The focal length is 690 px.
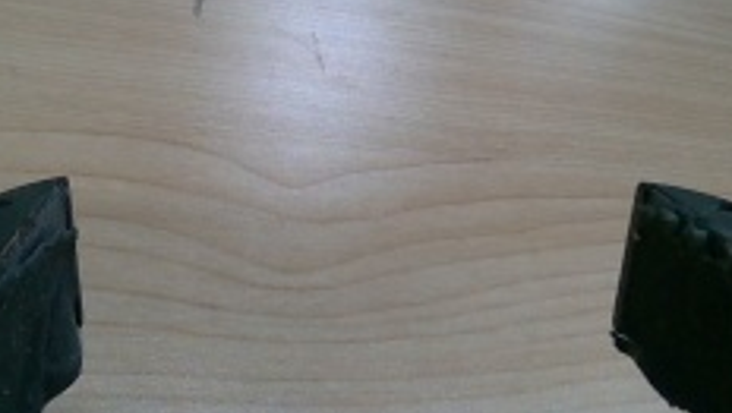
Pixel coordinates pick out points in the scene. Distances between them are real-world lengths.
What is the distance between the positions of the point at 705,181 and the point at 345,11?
11.7cm

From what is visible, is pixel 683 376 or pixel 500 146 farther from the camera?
pixel 500 146

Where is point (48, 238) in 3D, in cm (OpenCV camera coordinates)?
(-4.0, 0.4, 8.2)

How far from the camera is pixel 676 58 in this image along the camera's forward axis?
0.257 meters

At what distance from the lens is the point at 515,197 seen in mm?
180

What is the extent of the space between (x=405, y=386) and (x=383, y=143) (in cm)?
6.9

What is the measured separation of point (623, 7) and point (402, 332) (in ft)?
0.618

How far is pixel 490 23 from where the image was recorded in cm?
23.7

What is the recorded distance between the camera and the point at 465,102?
202mm

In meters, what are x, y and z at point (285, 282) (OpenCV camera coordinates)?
(-0.017, 0.016, 0.141)

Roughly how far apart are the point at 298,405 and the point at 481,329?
45 mm

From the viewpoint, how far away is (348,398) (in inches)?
5.05

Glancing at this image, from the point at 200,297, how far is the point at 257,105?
6.1 cm

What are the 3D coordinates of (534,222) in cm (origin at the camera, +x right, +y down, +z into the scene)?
(4.1, 0.4, 17.7)

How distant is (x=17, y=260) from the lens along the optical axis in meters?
0.073

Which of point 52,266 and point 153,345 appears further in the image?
point 153,345

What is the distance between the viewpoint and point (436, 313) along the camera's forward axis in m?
0.148

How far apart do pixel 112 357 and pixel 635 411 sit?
0.344 ft

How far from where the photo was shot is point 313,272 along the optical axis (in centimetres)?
14.5

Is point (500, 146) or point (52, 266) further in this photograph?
point (500, 146)

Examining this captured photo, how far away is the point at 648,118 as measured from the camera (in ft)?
0.735

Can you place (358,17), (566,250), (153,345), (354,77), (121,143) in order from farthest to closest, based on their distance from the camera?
(358,17) > (354,77) > (566,250) > (121,143) > (153,345)

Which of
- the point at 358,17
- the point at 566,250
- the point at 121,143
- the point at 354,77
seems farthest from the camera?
the point at 358,17
